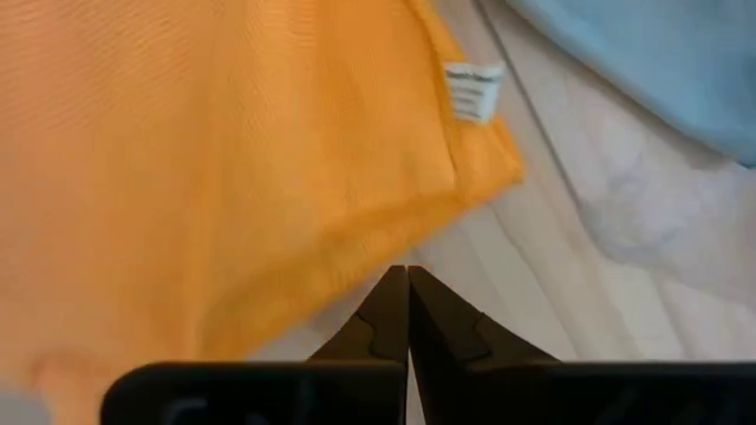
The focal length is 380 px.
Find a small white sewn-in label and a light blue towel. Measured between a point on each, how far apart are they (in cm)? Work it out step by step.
Small white sewn-in label: pixel (474, 82), depth ≈ 14.6 cm
Light blue towel: pixel (670, 47), depth ≈ 15.1 cm
Offset in the image plane ≈ 8.2 cm
Depth offset = 15.1 - 14.6 = 0.5 cm
Total distance = √(offset in the image plane² + depth offset²) = √(8.2² + 0.5²) = 8.2 cm
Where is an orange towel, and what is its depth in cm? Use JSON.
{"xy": [240, 152], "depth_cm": 13.1}
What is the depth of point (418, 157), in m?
0.146
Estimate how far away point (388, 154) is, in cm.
14.4
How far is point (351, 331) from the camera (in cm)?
6.8
